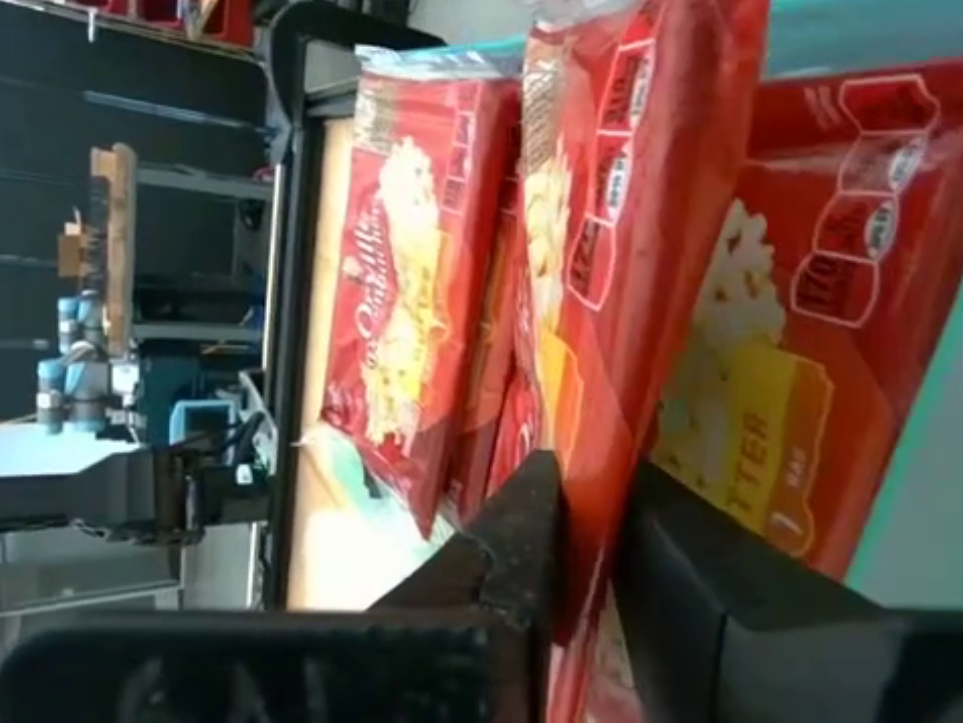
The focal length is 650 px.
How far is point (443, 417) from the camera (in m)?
0.221
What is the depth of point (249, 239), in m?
3.281
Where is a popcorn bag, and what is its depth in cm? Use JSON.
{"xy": [439, 93], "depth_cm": 21.3}
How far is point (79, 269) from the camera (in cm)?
253.5
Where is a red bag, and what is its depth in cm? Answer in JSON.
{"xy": [640, 77], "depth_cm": 8.5}
